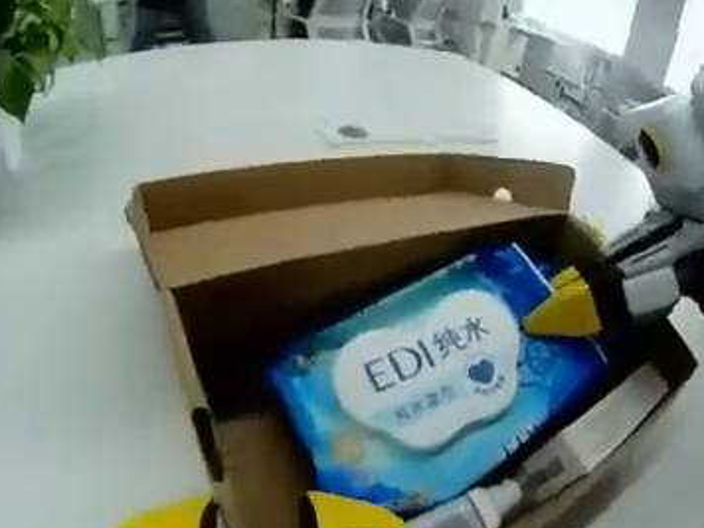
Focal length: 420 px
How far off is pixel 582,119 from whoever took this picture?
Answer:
385.7 cm.
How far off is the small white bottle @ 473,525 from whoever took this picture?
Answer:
17.1 cm.
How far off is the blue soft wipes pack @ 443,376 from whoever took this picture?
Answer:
21.1 cm.
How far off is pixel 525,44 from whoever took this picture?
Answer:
409.5 cm.
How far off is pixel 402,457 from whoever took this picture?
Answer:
18.6 cm.
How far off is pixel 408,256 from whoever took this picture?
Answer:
23.5 cm.
